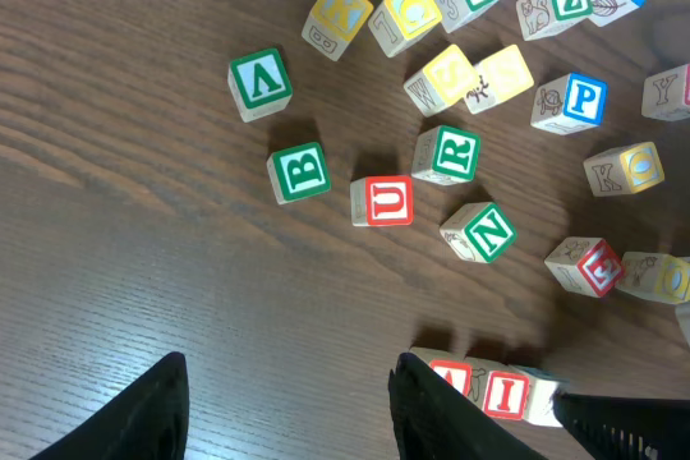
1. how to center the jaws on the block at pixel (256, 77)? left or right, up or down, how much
left: 1.8 cm, then up: 4.6 cm
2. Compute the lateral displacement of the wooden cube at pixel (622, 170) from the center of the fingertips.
right: 23.1 cm
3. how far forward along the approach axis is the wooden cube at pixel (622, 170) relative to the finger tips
20.2 cm
